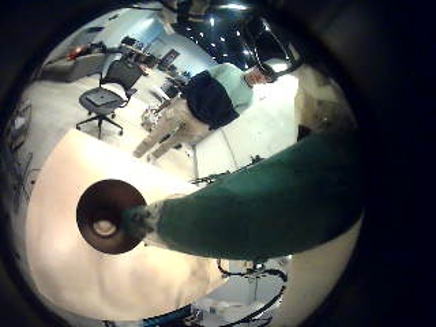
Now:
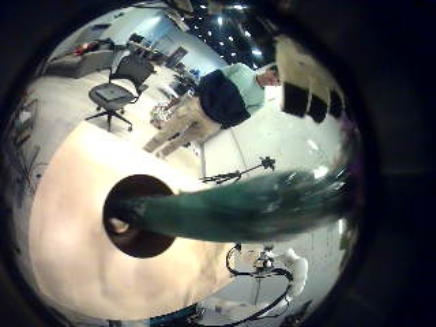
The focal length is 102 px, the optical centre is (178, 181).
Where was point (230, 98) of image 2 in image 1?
[218, 98]
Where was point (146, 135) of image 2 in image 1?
[137, 138]
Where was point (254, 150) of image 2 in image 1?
[244, 150]
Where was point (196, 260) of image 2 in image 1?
[187, 262]
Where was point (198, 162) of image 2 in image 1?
[189, 164]
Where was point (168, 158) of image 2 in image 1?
[159, 161]
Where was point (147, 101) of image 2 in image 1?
[138, 104]
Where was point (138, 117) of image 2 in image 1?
[129, 121]
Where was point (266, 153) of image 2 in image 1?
[256, 152]
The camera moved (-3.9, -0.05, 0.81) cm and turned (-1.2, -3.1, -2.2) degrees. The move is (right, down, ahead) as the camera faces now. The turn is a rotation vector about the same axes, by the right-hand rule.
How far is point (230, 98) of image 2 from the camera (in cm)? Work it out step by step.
Match in image 1: (218, 98)
Lens distortion: too large to triangulate
Estimated depth: about 58.3 cm
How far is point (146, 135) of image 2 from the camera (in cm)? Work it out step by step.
Match in image 1: (137, 138)
Lens distortion: small
Corrected for the turn = (137, 138) rotated by (1.2, 3.1, 2.2) degrees = (145, 135)
Disparity in x = 145 - 146 = -1 px, too small to triangulate
Estimated depth: about 159.6 cm
